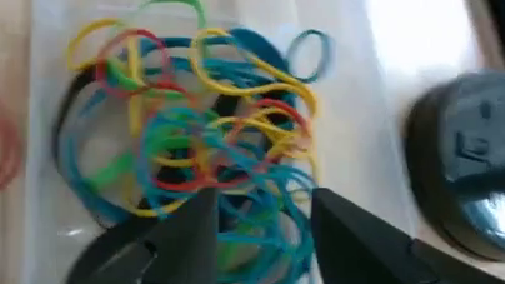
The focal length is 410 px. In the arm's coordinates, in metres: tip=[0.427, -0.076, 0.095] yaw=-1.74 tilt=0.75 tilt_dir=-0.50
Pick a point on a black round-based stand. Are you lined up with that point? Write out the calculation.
Black round-based stand: pixel (494, 182)
Going straight down, the gripper lands at: (196, 246)
Error right in the picture ~ 0.177 m
Error up in the picture ~ 0.039 m
Picture right, in the arm's axes = (cos(yaw), sin(yaw)) = (cos(-1.74), sin(-1.74)) = (-0.168, -0.986)
Picture up, in the arm's axes = (-sin(yaw), cos(yaw)) = (0.986, -0.168)
Move = error right * picture right + error up * picture up = 0.177 * (-0.168, -0.986) + 0.039 * (0.986, -0.168) = (0.009, -0.181) m
Target = tip + move = (0.427, -0.076) + (0.009, -0.181) = (0.436, -0.257) m
Length of the move = sqrt(0.009**2 + (-0.181)**2) = 0.181 m
Lined up (within 0.02 m)? 0.181 >= 0.02, so no
